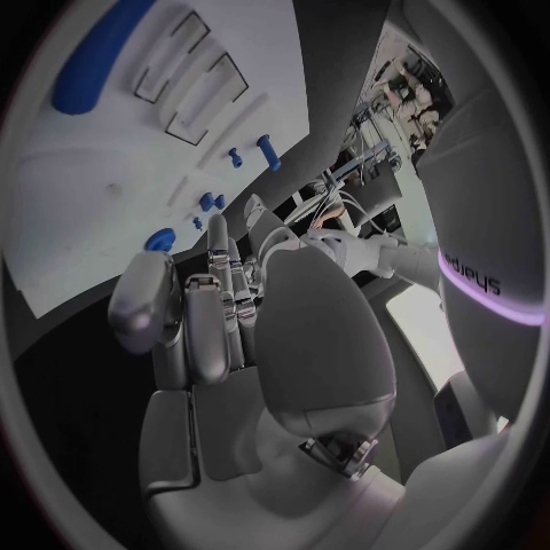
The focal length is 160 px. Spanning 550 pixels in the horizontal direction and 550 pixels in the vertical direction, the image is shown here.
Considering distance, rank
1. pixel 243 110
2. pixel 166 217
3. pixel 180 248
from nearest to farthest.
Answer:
pixel 243 110 < pixel 166 217 < pixel 180 248

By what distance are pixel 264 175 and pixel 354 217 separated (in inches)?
51.44

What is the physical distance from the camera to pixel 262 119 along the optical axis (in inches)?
6.36

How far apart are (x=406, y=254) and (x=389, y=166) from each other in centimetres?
117.9

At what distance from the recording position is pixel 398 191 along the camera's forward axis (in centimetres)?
103.1

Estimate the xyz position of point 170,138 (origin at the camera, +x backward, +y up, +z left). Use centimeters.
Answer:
(-10.7, 10.4, 9.6)

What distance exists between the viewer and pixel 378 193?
1.131 metres

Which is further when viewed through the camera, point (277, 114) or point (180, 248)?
point (180, 248)

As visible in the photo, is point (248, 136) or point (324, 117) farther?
point (324, 117)

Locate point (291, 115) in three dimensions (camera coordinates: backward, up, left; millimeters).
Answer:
(-184, 191, -31)

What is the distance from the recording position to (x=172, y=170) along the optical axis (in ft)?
0.470

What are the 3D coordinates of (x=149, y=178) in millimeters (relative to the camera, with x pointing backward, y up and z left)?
(-126, 84, 132)

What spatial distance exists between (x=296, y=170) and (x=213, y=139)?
33.2 centimetres

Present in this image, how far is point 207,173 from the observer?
192 mm

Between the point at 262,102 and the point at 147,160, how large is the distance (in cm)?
13.5

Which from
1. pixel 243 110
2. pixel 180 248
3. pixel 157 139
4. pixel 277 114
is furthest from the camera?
pixel 180 248

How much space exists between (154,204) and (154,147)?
0.081m

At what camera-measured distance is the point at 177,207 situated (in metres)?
0.210

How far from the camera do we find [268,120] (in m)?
0.169

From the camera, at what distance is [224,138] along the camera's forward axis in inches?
6.02

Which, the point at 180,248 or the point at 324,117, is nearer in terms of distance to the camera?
the point at 324,117

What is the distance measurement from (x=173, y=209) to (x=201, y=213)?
2.95 inches

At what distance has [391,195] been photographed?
3.520ft
